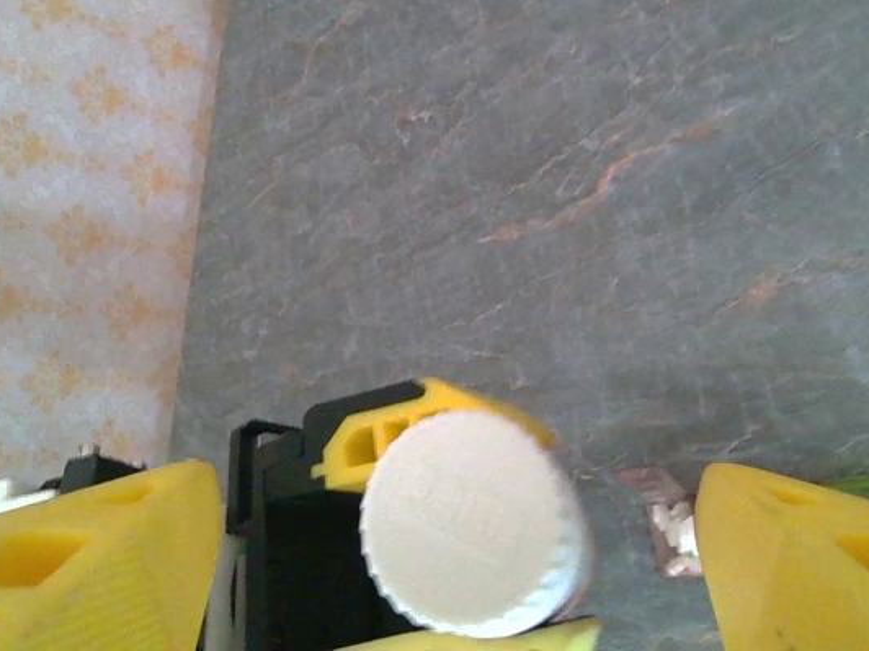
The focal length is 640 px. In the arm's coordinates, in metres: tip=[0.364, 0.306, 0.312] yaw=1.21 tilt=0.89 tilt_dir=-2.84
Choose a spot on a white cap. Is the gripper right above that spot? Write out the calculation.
White cap: at (474, 535)
Going straight down, the gripper lands at: (807, 417)
Error right in the image: about -0.017 m
Error up in the image: about -0.012 m
Image right, in the arm's axes = (cos(yaw), sin(yaw)) = (cos(1.21), sin(1.21)) = (0.353, 0.936)
Image up, in the arm's axes = (-sin(yaw), cos(yaw)) = (-0.936, 0.353)
Move = error right * image right + error up * image up = -0.017 * (0.353, 0.936) + (-0.012) * (-0.936, 0.353) = (0.005, -0.020) m
Goal = tip + move = (0.364, 0.306) + (0.005, -0.020) = (0.369, 0.286) m
Distance to move = sqrt(0.005^2 + (-0.020)^2) = 0.021 m
Lined up (within 0.02 m)? 0.021 >= 0.02, so no
